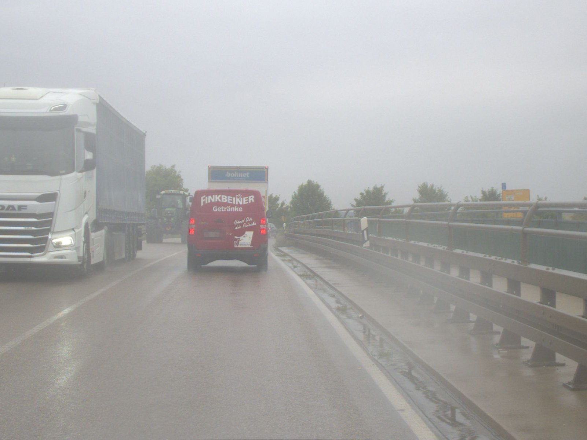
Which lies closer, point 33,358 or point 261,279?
point 33,358

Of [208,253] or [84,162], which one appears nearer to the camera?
[84,162]

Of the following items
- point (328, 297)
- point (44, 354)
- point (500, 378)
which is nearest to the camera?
point (500, 378)

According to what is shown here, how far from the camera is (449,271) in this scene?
52.4ft

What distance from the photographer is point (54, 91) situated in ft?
82.7

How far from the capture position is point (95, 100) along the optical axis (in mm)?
25418

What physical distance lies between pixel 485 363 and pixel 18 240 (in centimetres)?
1519

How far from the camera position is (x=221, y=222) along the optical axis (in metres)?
27.7

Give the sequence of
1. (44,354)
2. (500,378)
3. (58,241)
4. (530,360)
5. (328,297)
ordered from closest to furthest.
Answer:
(500,378) < (530,360) < (44,354) < (328,297) < (58,241)

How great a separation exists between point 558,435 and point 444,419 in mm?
1089

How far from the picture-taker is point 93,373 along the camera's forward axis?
35.2 feet

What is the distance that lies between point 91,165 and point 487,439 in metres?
17.9

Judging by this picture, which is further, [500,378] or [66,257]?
[66,257]

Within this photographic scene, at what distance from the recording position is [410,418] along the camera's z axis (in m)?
8.54

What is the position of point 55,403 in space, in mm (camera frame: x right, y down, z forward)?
(-1747, 1341, 9210)

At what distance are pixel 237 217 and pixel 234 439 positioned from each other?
785 inches

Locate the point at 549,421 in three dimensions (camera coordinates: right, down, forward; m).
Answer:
(1.67, 1.31, 8.25)

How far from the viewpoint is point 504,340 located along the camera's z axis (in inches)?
502

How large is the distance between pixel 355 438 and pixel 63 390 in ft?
9.49

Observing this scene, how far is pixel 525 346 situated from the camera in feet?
39.1

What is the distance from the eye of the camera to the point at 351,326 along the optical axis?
1490 cm

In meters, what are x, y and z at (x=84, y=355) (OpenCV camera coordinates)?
(-2.02, 1.30, 12.07)

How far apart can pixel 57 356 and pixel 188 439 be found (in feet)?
14.2
